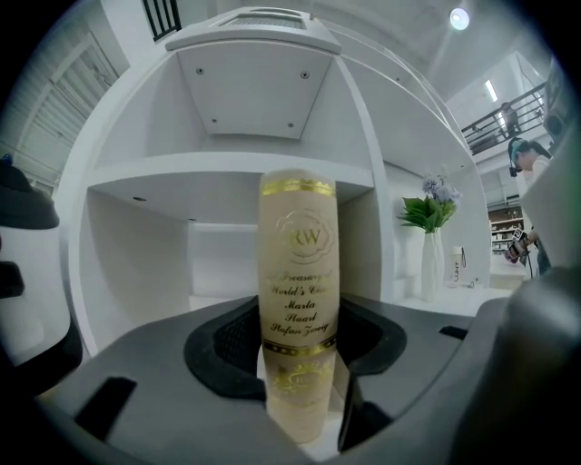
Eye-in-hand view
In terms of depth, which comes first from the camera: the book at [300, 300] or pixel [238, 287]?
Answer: book at [300, 300]
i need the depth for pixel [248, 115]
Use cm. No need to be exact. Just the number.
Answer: 25
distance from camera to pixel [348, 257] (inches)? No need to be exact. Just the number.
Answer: 5
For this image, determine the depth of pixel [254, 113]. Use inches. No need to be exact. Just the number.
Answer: 10
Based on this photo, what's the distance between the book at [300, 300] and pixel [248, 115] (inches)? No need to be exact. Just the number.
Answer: 14
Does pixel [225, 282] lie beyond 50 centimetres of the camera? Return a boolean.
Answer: false
